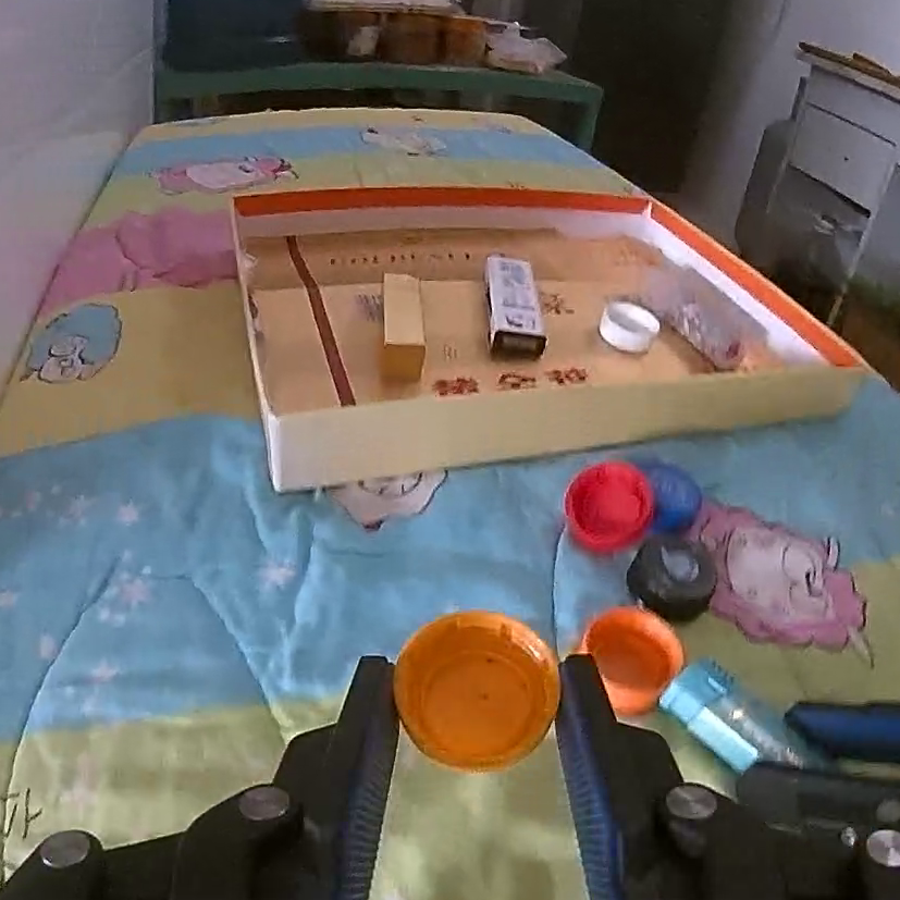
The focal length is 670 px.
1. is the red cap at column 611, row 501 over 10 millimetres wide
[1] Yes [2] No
[1]
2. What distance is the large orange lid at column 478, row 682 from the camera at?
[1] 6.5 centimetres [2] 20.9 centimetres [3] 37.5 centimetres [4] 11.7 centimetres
[4]
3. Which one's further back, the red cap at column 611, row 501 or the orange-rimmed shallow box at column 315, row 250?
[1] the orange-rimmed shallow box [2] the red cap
[1]
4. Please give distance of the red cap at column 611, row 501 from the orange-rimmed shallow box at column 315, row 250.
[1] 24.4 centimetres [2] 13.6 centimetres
[1]
